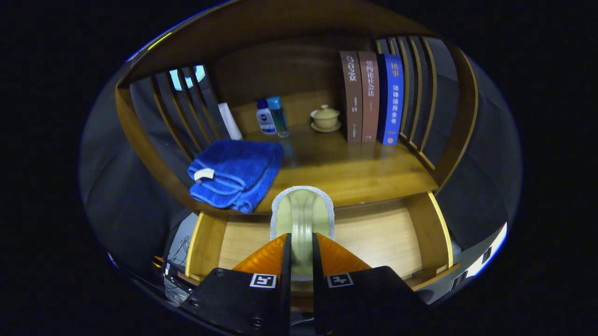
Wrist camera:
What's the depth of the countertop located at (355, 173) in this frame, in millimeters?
Somewhere near 288 mm.
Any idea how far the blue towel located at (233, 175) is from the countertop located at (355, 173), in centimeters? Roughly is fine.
About 23 cm apart.
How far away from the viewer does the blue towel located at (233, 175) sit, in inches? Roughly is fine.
I'd say 10 in.
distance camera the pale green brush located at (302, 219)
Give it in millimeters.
143 mm, roughly.
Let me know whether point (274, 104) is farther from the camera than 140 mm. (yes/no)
Yes
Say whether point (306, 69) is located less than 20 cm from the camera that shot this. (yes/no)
No
